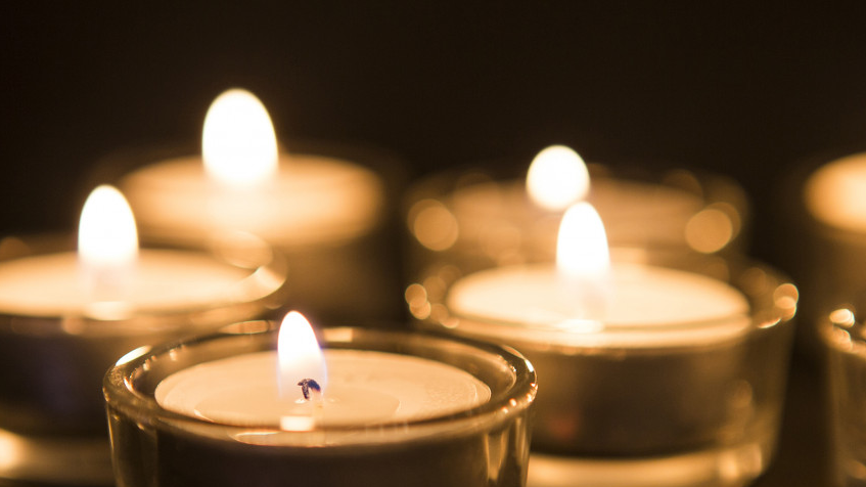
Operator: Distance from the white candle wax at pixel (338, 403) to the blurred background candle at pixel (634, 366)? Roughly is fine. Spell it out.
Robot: four centimetres
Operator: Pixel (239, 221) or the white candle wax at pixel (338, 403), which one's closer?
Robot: the white candle wax at pixel (338, 403)
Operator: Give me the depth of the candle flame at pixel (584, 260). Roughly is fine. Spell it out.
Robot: twenty-nine centimetres
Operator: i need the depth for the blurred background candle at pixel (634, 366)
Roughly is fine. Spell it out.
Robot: twenty-six centimetres
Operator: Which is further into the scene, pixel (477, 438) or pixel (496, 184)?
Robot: pixel (496, 184)
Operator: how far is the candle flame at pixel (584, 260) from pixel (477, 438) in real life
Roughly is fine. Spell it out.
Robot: seven centimetres
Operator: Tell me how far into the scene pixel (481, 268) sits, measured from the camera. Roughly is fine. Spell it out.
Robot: thirty-one centimetres
